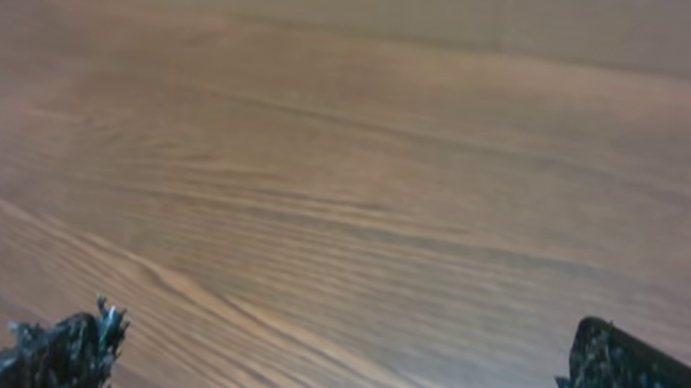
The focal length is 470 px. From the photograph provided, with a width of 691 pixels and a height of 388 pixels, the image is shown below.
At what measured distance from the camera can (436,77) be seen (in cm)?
50.2

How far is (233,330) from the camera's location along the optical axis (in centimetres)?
33.0

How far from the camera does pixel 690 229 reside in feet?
1.11

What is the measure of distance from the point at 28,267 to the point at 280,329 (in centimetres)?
22.9

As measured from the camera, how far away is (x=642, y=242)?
336mm

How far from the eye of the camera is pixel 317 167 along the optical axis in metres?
0.43

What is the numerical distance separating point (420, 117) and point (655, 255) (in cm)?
22.6

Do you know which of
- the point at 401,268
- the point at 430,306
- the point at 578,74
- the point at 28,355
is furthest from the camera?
the point at 578,74

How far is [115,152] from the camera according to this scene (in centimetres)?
47.9

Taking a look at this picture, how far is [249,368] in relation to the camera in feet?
1.02

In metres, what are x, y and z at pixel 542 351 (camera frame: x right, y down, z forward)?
(0.122, 0.097, 0.295)

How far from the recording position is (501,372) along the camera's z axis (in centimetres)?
28.9

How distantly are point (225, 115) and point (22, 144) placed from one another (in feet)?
0.75

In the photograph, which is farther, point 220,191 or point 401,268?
point 220,191

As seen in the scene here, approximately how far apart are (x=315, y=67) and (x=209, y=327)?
32.7 cm

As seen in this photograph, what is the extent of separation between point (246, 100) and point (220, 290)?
0.24m

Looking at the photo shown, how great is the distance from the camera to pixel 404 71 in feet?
1.69

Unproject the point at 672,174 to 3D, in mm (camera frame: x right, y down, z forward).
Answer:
(263, -16, 374)

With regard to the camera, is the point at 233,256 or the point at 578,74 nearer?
the point at 233,256

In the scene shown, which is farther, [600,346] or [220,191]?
[220,191]

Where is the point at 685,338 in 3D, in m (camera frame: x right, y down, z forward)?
(0.207, 0.087, 0.289)

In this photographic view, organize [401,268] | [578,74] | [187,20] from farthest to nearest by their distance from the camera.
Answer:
[187,20]
[578,74]
[401,268]

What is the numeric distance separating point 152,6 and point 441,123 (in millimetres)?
530
